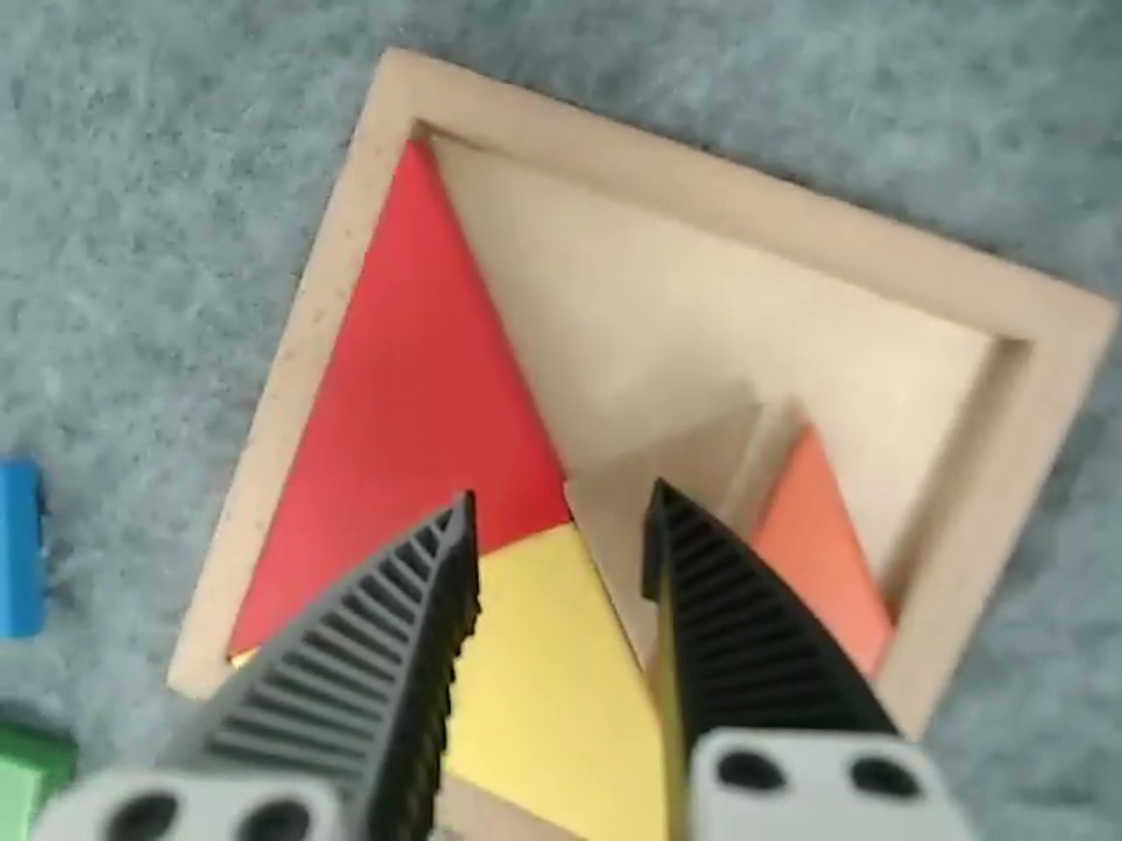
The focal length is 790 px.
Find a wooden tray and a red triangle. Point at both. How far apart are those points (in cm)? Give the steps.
Wooden tray: at (663, 275), depth ≈ 13.2 cm
Red triangle: at (423, 412), depth ≈ 13.4 cm
Offset in the image plane ≈ 4.7 cm
Depth offset = 13.4 - 13.2 = 0.2 cm
Distance = √(offset in the image plane² + depth offset²) = √(4.7² + 0.2²) = 4.7 cm
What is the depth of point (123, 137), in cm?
15.2
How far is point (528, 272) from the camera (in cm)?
13.6
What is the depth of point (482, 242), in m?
0.14
